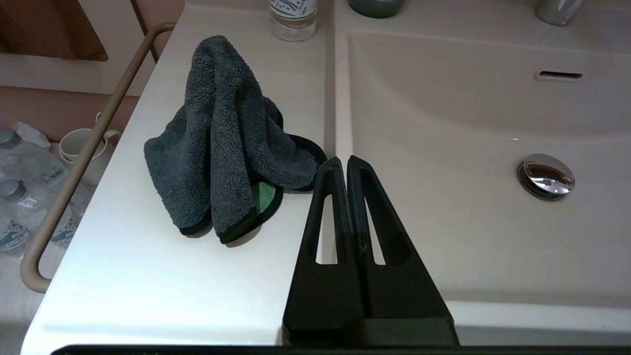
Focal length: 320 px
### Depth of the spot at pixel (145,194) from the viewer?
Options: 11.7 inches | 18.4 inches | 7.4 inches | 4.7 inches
11.7 inches

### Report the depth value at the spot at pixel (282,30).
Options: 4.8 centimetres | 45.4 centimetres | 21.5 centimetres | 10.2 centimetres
45.4 centimetres

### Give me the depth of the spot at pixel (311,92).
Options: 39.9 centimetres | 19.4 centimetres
39.9 centimetres

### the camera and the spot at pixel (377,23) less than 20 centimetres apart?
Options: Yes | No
No

